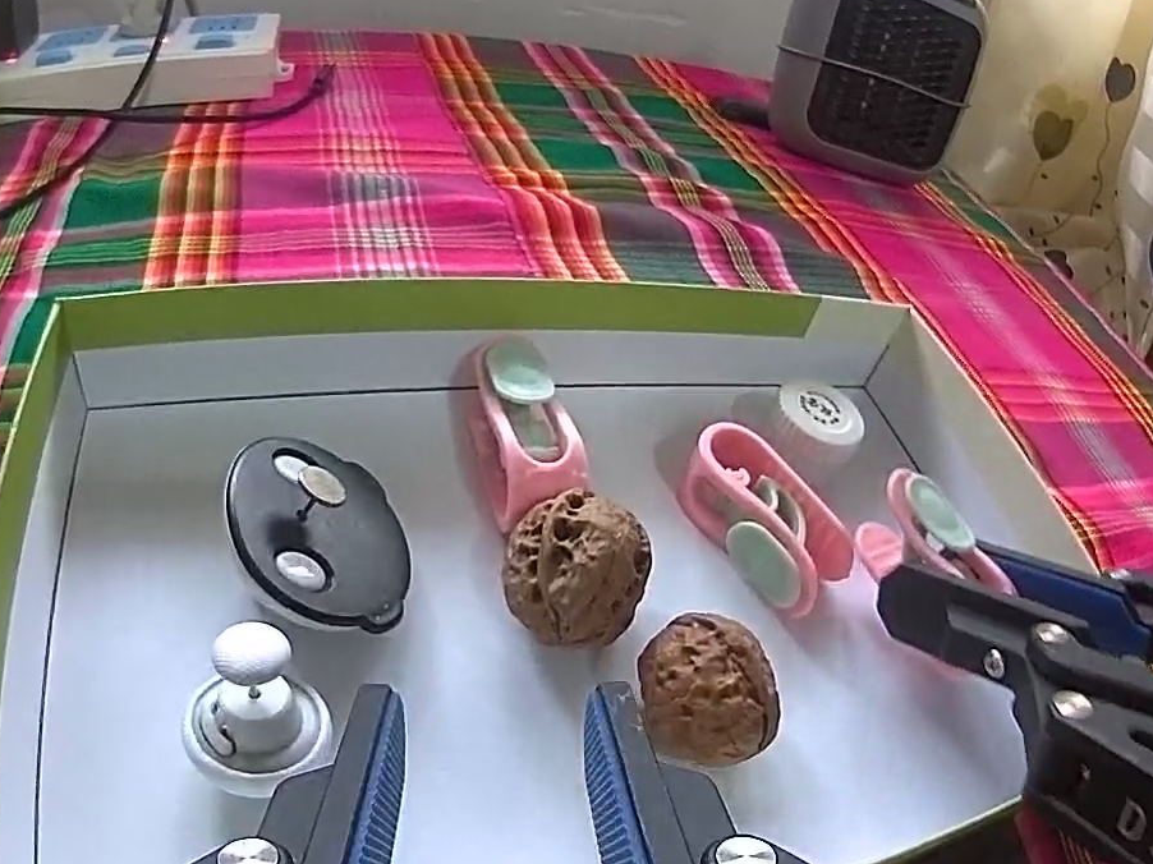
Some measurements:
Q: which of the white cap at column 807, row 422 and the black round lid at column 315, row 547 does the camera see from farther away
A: the white cap
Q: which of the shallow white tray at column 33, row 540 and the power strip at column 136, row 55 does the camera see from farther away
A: the power strip
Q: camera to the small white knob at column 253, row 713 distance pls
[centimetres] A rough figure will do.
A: 12cm
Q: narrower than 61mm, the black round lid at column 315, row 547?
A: yep
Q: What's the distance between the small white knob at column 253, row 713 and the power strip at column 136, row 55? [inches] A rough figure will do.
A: 13in
